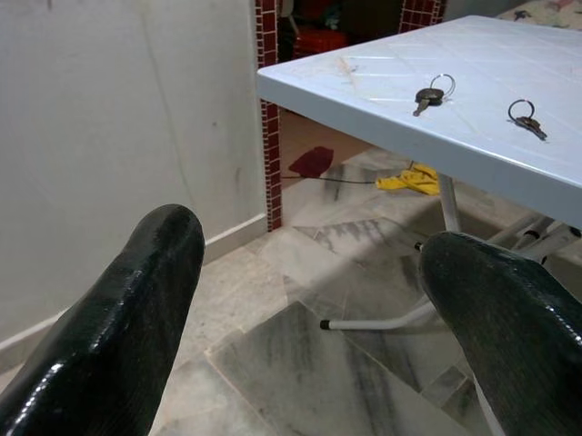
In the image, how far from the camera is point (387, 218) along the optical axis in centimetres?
144.2

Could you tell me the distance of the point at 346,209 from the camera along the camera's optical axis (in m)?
1.49

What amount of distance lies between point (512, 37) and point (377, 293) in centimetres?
75.3

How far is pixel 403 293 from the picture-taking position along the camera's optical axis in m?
1.14

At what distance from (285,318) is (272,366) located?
0.15 metres

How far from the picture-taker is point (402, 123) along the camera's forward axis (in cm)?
43.4

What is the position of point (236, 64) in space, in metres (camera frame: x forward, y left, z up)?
(1.005, 0.157, 0.409)

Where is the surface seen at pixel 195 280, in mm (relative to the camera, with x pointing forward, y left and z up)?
(98, 26, -17)

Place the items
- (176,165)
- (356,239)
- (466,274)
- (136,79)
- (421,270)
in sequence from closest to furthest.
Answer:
1. (466,274)
2. (421,270)
3. (136,79)
4. (176,165)
5. (356,239)

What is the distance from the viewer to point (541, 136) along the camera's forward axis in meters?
0.41

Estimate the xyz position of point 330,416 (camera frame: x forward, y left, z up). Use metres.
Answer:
(0.863, -0.083, -0.472)

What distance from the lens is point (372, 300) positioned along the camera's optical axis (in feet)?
3.68

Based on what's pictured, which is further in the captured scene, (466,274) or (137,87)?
(137,87)

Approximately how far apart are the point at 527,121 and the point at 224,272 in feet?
3.22

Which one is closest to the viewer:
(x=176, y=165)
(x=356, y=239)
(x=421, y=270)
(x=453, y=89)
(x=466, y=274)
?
(x=466, y=274)

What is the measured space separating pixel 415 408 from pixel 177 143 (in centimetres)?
89.2

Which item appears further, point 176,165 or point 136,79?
point 176,165

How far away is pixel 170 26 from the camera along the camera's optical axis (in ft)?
2.81

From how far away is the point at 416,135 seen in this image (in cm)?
42.4

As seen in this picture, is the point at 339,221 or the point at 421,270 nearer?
the point at 421,270

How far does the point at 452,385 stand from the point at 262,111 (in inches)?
35.53

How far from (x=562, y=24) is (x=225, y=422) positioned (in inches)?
65.89

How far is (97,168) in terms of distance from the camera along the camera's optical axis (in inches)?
34.68
